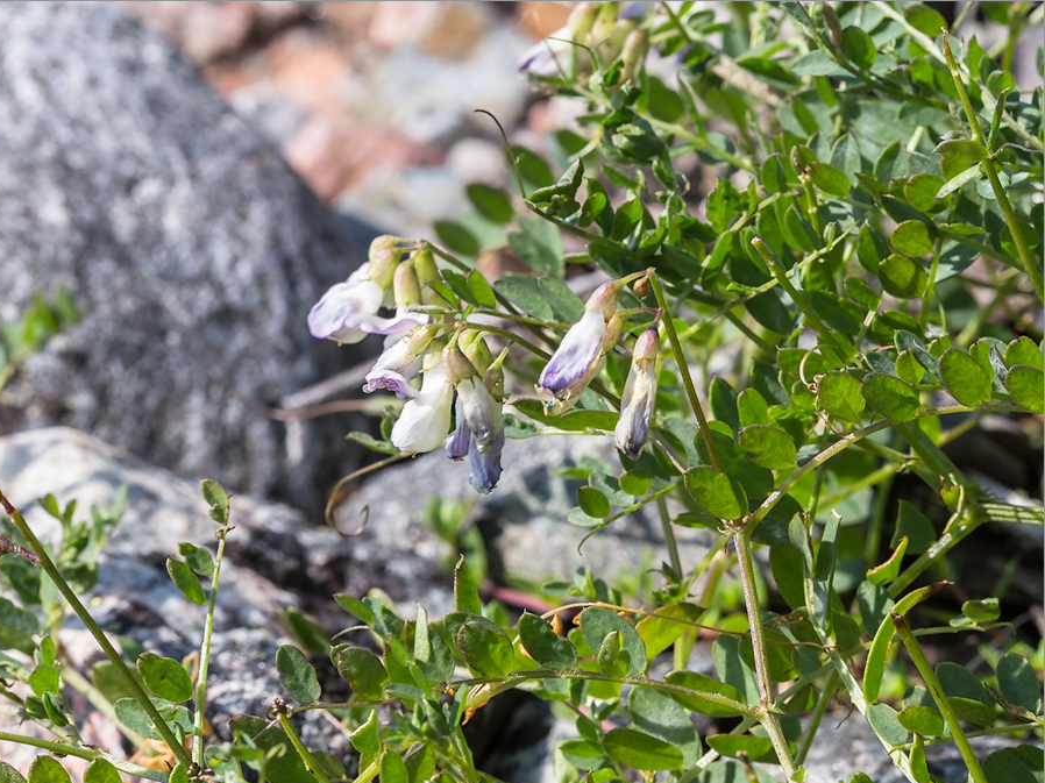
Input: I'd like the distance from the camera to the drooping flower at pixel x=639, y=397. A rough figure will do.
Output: 22 cm
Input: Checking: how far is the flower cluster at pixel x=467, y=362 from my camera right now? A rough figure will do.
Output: 23 cm
